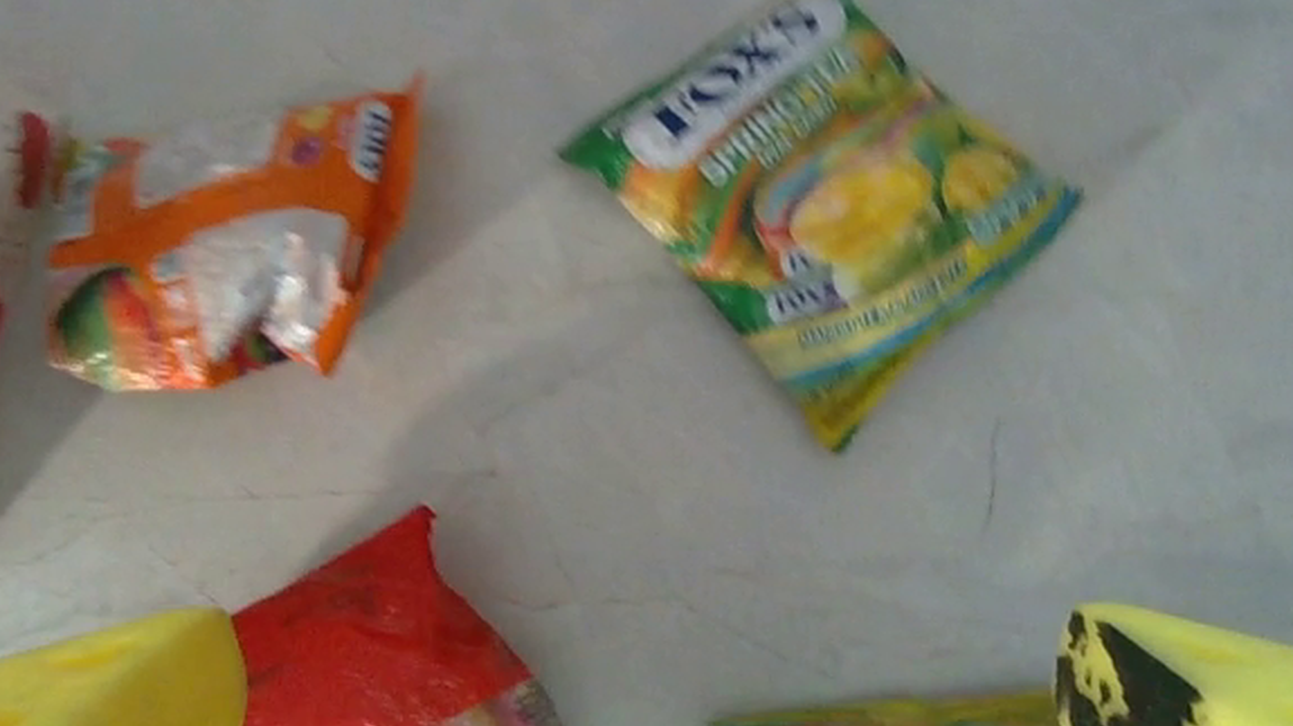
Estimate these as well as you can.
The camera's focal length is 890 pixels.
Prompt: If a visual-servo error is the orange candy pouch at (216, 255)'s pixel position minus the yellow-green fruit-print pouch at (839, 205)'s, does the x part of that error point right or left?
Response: Left

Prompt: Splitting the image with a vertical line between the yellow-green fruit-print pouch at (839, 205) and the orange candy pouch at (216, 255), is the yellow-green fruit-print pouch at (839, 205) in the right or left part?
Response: Right

